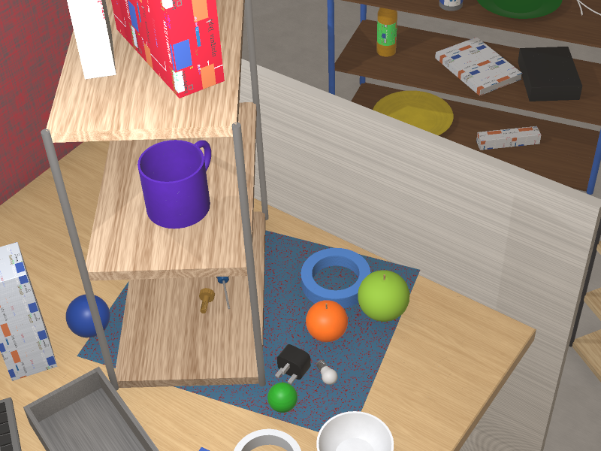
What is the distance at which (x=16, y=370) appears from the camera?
1464mm

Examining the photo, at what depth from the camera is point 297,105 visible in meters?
1.777

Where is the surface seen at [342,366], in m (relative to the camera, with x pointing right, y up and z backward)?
(0.062, -0.210, -1.474)

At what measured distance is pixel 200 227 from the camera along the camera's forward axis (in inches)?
52.67

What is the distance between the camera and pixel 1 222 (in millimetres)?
1724

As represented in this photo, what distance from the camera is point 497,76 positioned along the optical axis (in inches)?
115.56

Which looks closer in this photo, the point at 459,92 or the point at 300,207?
the point at 300,207

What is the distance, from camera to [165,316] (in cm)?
153.4

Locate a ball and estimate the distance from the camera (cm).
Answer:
(83, 318), 148.5 cm

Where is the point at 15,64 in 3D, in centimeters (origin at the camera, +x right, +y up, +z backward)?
(-47.7, 27.0, -165.4)

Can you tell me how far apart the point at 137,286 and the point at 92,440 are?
28.2 centimetres

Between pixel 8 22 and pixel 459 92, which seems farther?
pixel 459 92

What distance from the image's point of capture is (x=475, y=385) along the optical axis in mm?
1441

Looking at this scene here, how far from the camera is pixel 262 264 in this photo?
160.8 cm

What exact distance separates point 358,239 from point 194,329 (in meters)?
0.496

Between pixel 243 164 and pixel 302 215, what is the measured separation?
0.817 meters

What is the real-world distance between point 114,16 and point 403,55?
191.6 centimetres
